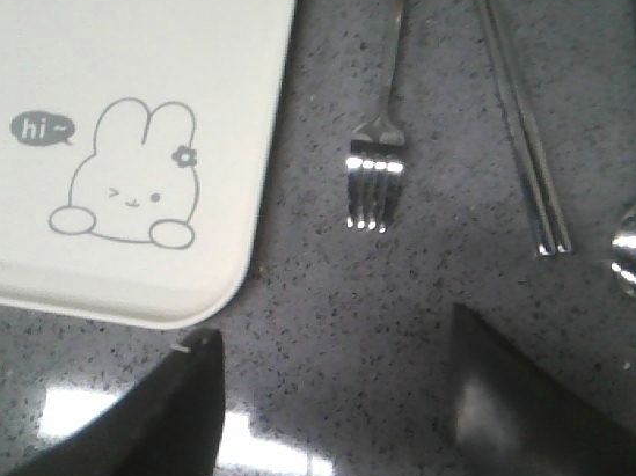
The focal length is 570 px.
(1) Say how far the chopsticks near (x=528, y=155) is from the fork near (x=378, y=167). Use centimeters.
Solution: Approx. 6.7 centimeters.
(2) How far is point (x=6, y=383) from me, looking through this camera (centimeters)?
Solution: Approx. 25.3 centimeters.
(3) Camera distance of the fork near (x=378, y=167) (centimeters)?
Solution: Approx. 25.8 centimeters.
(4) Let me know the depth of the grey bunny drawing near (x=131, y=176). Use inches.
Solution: Approx. 10.5 inches.
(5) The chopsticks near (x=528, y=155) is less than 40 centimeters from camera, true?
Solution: Yes.
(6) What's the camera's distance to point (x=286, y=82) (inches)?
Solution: Approx. 10.7 inches.
